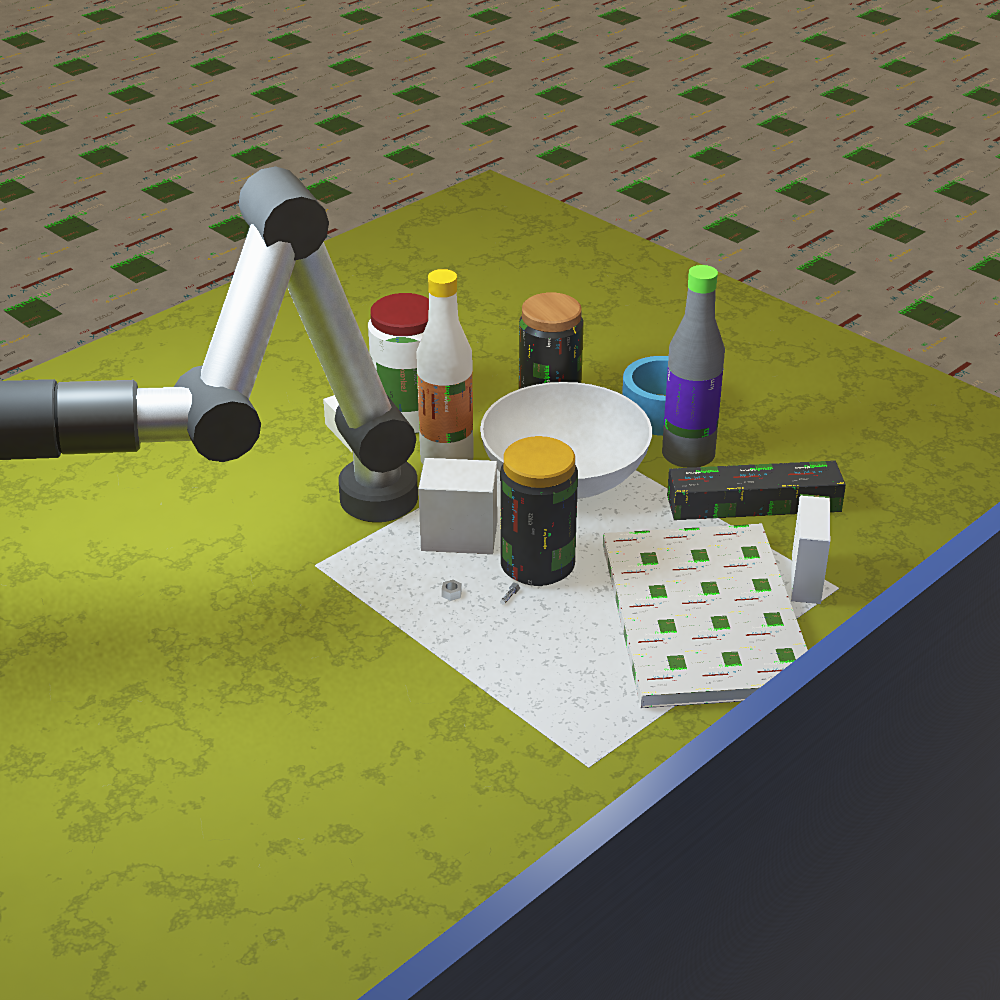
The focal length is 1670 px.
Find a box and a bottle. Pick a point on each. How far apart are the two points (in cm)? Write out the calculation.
Box: at (458, 506), depth ≈ 170.3 cm
Bottle: at (694, 377), depth ≈ 179.1 cm
Offset across the image ≈ 28.7 cm
Depth offset = 179.1 − 170.3 = 8.8 cm
Distance = √(offset across the image² + depth offset²) = √(28.7² + 8.8²) = 30.0 cm
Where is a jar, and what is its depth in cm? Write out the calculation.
Location: (550, 340)
Edge pixels: (551, 292), (551, 382)
Span in the image = 382 − 292 = 90 px
Real span ≈ 10.3 cm
Distance from the camera = focal length × real span / span in the image = 1670 × 10.3 / 90 = 191.1 cm
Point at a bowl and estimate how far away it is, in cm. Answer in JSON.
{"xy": [577, 422], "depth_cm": 189.4}
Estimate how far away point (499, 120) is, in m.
4.871
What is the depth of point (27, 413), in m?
1.487
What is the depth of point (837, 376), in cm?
201.3
